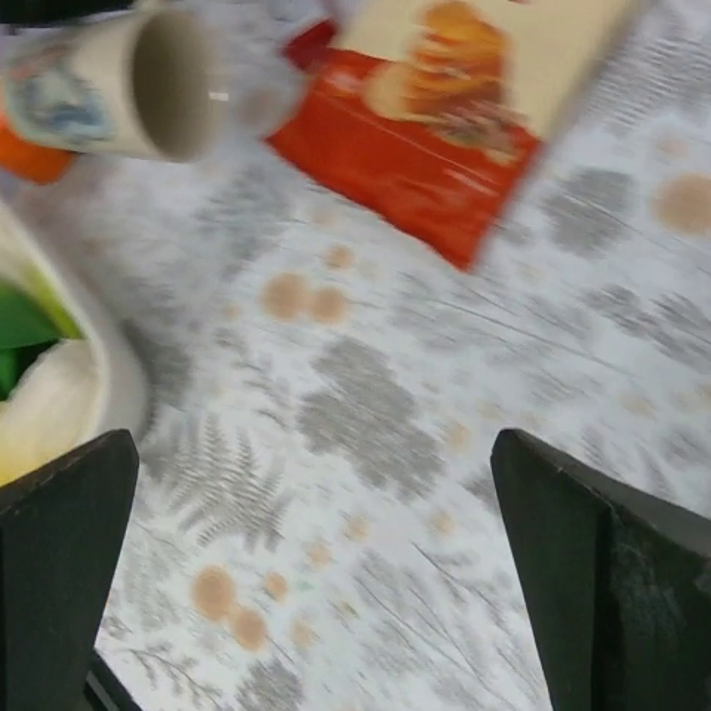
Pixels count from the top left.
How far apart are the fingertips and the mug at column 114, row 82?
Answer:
About 32.7 centimeters.
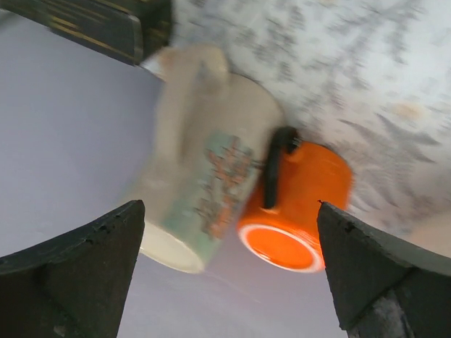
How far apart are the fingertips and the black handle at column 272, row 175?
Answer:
About 9.2 centimeters.
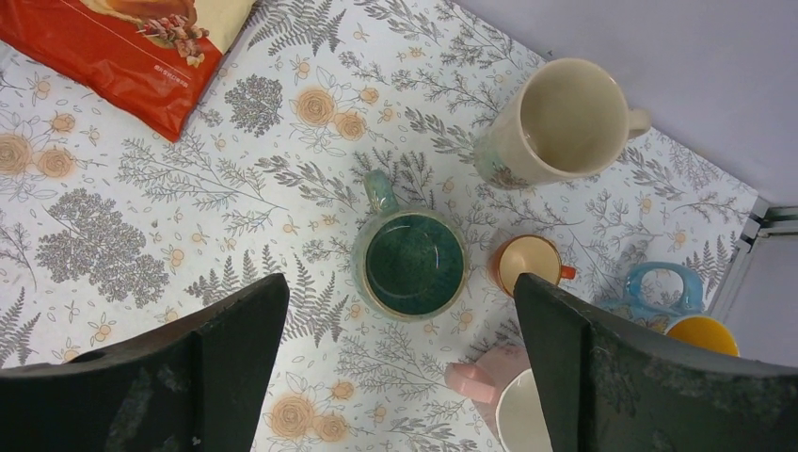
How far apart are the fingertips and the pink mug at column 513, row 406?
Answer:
About 23.0 centimeters.
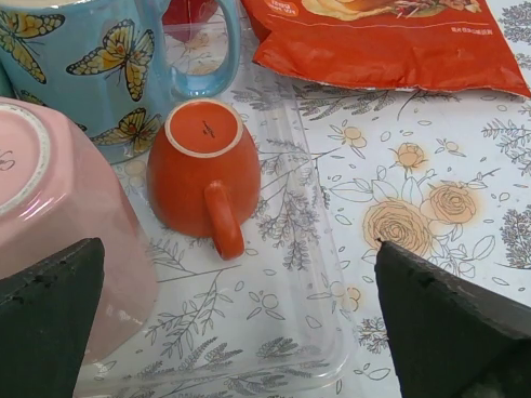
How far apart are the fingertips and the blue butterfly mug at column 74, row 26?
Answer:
About 12.3 centimeters.
